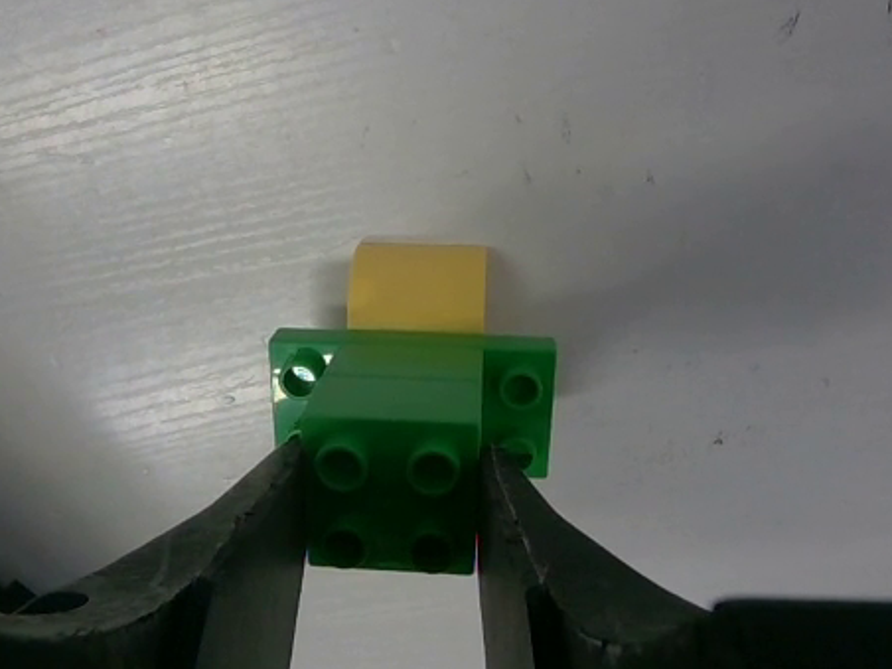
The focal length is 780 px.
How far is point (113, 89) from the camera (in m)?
0.183
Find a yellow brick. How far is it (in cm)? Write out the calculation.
Location: (407, 285)
Opposite edges: (350, 284), (485, 289)
Size in the image = √((485 − 350)² + (289 − 284)²) = 135 px
True size ≈ 3.2 cm
Depth = focal length × true size ÷ size in the image = 780 × 3.2 ÷ 135 = 18.5 cm
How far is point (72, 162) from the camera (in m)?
0.190
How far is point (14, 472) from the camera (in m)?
0.223
